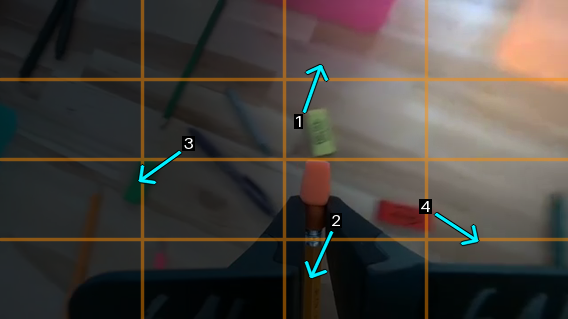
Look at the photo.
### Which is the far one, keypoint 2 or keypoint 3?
keypoint 3

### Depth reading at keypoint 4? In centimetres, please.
25.2cm

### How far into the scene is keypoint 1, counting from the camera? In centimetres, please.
31.0cm

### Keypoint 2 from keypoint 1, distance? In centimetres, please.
25.2cm

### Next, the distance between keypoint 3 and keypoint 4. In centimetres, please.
33.2cm

